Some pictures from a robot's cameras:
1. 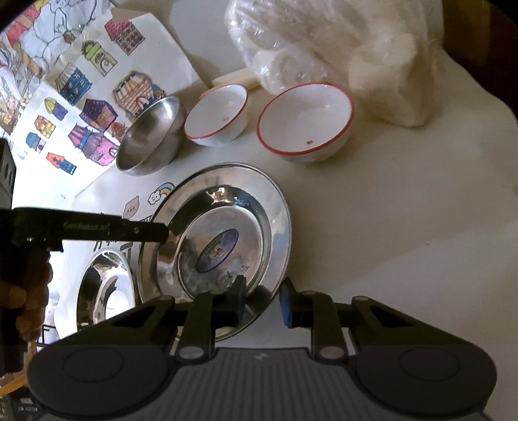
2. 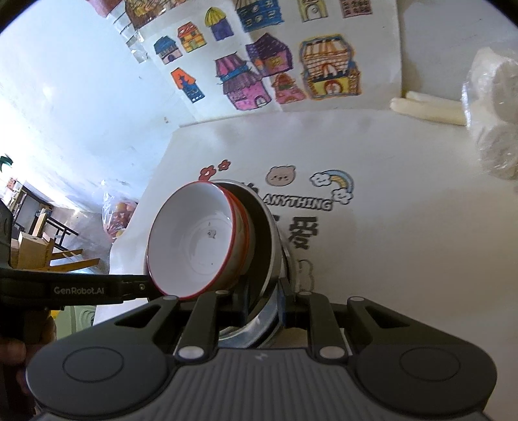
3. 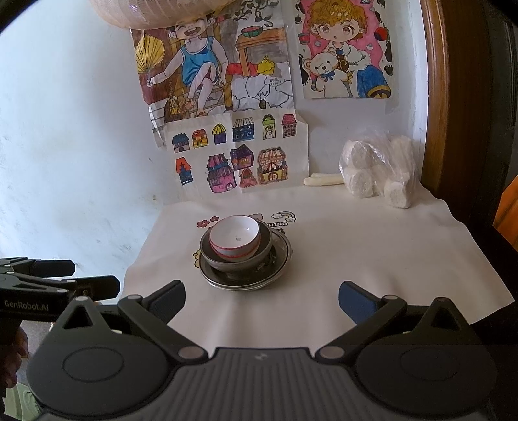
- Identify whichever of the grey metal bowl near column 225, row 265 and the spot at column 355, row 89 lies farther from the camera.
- the spot at column 355, row 89
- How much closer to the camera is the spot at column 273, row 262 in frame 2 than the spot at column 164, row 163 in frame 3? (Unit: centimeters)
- 48.9 centimetres
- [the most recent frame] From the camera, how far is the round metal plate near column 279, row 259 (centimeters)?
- 41.2 centimetres
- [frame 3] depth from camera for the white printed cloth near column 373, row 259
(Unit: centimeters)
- 40.9 centimetres
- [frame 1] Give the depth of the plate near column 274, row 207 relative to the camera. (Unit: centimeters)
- 16.3 centimetres
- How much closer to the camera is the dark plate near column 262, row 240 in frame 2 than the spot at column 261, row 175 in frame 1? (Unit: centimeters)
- 3.2 centimetres
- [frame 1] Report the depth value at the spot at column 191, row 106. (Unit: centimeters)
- 33.1 centimetres
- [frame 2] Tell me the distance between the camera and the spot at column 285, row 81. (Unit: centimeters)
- 31.2 centimetres
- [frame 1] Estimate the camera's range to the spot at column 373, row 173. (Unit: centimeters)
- 18.4 centimetres
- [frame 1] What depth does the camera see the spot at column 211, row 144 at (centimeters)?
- 26.1 centimetres
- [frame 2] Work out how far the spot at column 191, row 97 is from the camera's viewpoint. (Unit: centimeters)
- 39.2 centimetres
